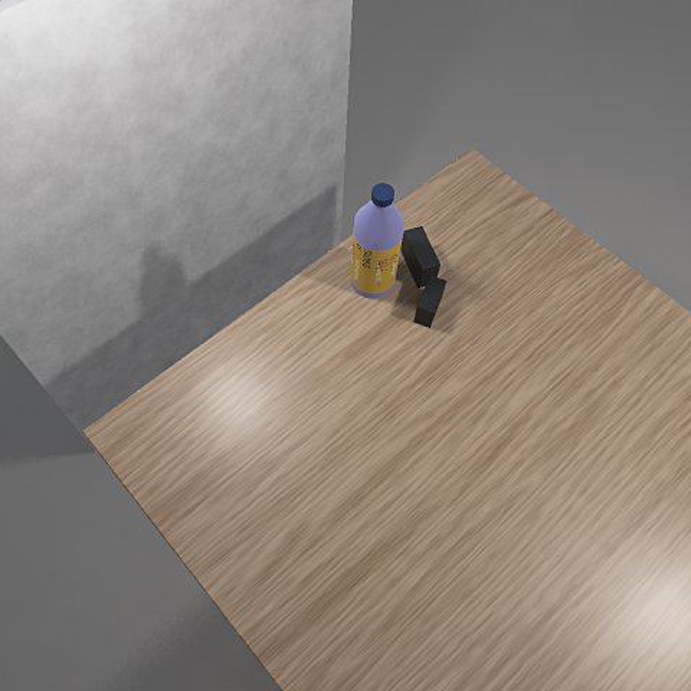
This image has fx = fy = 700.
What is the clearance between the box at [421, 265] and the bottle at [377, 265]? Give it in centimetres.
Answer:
3 cm
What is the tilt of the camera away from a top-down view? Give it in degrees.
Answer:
28°
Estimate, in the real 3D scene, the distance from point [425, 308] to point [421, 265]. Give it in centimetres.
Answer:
7 cm
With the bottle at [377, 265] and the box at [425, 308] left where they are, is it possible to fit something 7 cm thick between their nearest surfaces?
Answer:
Nope
